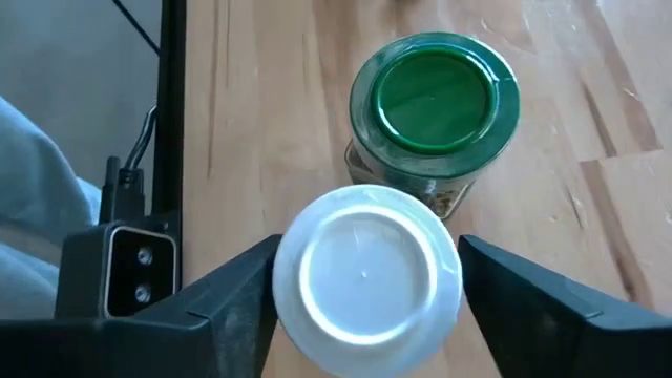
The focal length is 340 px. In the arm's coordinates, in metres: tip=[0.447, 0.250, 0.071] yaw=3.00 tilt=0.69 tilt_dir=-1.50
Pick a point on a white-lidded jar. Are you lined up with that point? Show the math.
White-lidded jar: at (365, 275)
Where the gripper would land if lowered straight down: (375, 248)
Gap right in the picture ≈ 0.000 m
Gap up in the picture ≈ -0.010 m
Picture right, in the arm's axes = (cos(yaw), sin(yaw)) = (cos(3.00), sin(3.00)) = (-0.990, 0.141)
Picture up, in the arm's axes = (-sin(yaw), cos(yaw)) = (-0.141, -0.990)
Move = gap right × picture right + gap up × picture up = 0.000 × (-0.990, 0.141) + (-0.010) × (-0.141, -0.990) = (0.001, 0.010) m
New position = tip + move = (0.447, 0.250) + (0.001, 0.010) = (0.448, 0.260) m
Distance to move = √(0.001² + 0.010²) = 0.010 m
Lined up (within 0.02 m)? 0.010 < 0.02, so yes
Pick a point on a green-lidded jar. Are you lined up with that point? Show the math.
Green-lidded jar: at (435, 100)
Where the gripper would land if lowered straight down: (375, 248)
Gap right in the picture ≈ 0.019 m
Gap up in the picture ≈ 0.035 m
Picture right, in the arm's axes = (cos(yaw), sin(yaw)) = (cos(3.00), sin(3.00)) = (-0.990, 0.141)
Picture up, in the arm's axes = (-sin(yaw), cos(yaw)) = (-0.141, -0.990)
Move = gap right × picture right + gap up × picture up = 0.019 × (-0.990, 0.141) + 0.035 × (-0.141, -0.990) = (-0.024, -0.032) m
New position = tip + move = (0.447, 0.250) + (-0.024, -0.032) = (0.423, 0.218) m
Distance to move = √((-0.024)² + (-0.032)²) = 0.040 m
Lined up (within 0.02 m)? 0.040 ≥ 0.02, so no
